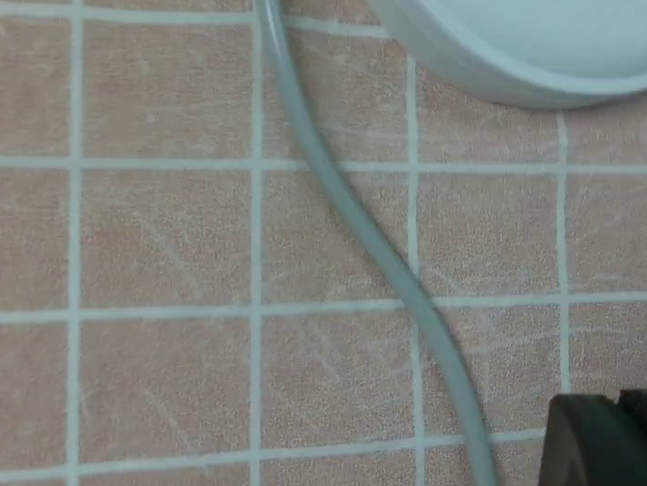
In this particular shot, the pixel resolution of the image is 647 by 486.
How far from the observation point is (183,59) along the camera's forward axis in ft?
0.787

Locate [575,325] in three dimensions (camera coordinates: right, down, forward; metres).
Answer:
(0.081, 0.027, 0.269)

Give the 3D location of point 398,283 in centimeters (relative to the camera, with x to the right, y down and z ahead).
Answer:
(2.3, 1.2, 24.9)

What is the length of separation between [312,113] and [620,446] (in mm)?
166

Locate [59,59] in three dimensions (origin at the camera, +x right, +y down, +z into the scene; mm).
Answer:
(-74, -51, 230)

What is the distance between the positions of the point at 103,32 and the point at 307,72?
0.198ft

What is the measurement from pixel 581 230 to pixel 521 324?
0.123 feet

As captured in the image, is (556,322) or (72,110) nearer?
(72,110)

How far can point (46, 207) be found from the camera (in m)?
0.227

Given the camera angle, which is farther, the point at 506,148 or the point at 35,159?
the point at 506,148

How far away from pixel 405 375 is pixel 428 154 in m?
0.069

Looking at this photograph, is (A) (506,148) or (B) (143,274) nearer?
(B) (143,274)

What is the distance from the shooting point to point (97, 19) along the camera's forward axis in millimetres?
234

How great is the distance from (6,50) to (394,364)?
144mm

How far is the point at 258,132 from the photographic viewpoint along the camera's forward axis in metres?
0.244

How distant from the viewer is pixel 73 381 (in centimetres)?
22.6

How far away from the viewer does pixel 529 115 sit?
269 mm

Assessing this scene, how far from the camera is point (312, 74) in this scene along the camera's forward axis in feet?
0.822

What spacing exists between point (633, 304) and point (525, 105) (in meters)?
0.076

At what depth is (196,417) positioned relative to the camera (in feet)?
0.770

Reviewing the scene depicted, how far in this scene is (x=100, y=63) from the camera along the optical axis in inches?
9.19
